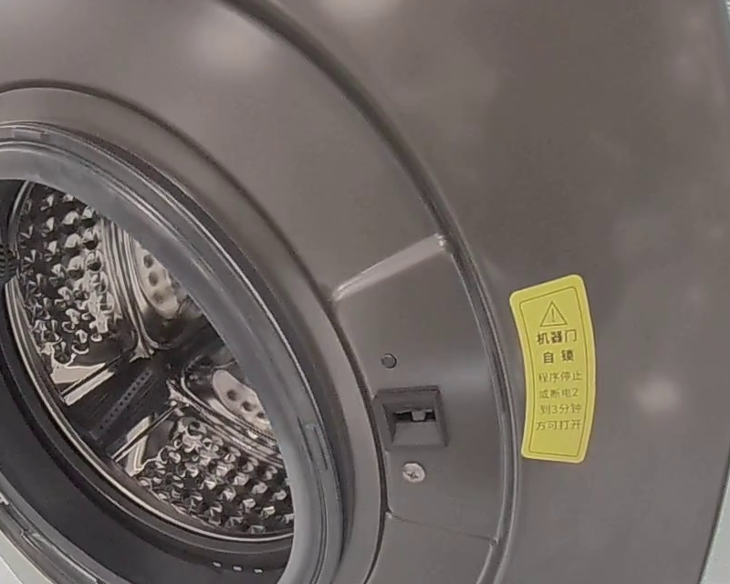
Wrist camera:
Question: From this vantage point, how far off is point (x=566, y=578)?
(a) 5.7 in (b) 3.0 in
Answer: a

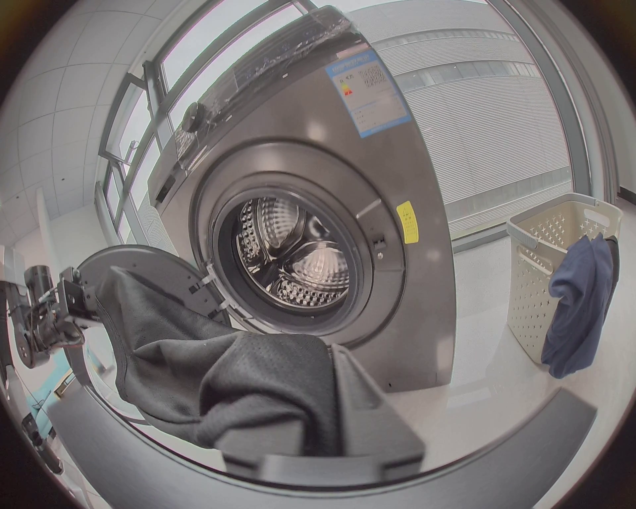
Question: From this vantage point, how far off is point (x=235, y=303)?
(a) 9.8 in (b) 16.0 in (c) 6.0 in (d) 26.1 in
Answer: b

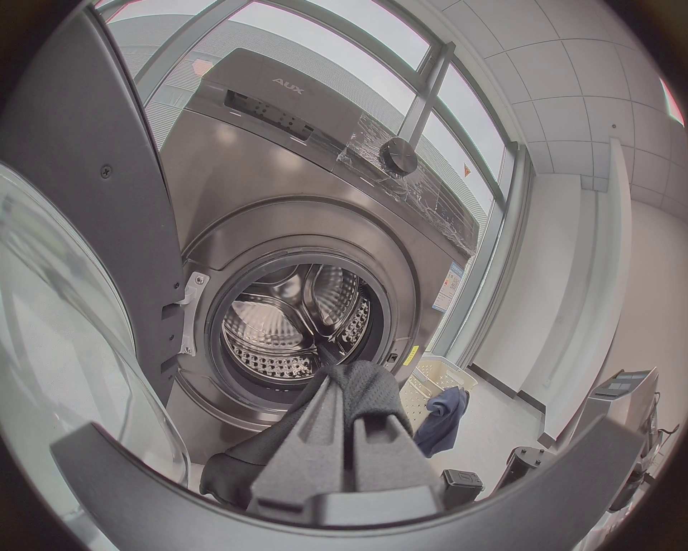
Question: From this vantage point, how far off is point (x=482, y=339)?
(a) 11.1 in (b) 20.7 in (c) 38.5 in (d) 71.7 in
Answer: d

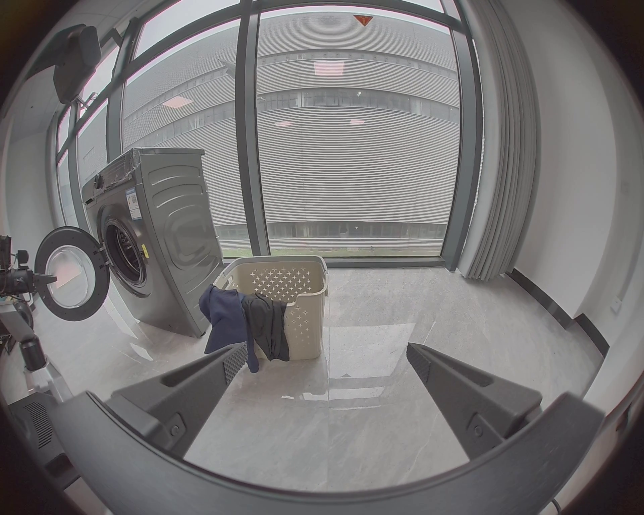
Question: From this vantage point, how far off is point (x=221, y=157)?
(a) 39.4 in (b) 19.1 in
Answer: a

